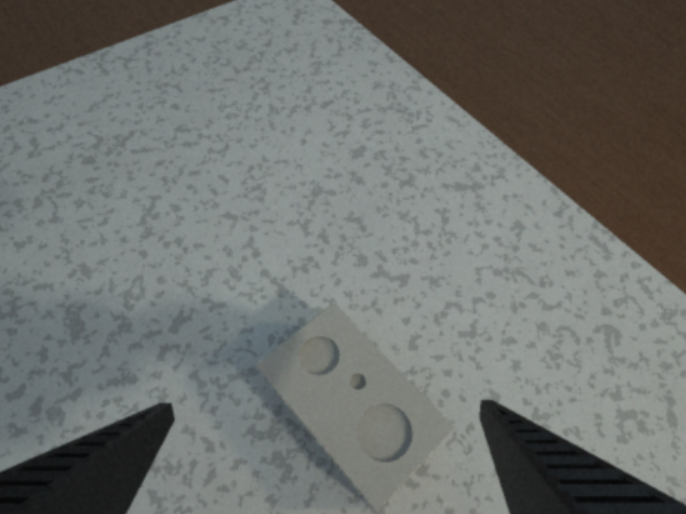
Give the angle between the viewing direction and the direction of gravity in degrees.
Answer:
31
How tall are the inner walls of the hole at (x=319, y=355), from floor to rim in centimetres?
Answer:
0.4
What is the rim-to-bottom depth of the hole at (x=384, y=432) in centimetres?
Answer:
0.3
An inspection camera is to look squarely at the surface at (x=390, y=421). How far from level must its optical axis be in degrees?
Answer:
90
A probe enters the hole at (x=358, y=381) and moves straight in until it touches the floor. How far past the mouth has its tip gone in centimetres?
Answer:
0.3
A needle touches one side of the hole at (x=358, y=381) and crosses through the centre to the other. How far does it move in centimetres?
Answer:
0.8
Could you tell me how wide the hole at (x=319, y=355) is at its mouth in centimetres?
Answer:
2.0
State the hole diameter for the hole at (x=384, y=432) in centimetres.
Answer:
2.5
